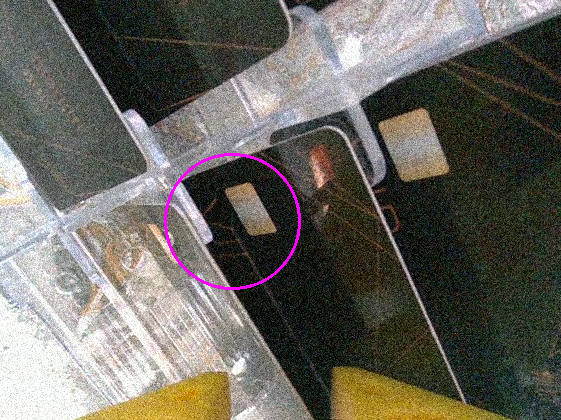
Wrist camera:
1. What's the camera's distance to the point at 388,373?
8.6 centimetres
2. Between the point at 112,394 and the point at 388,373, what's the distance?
10.8 centimetres
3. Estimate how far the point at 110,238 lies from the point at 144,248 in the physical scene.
1.1 centimetres
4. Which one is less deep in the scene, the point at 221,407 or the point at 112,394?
the point at 221,407
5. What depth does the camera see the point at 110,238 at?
14.1 centimetres
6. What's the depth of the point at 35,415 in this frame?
14.1 centimetres
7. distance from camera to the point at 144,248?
14.5 centimetres
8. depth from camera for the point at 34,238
13.4 centimetres
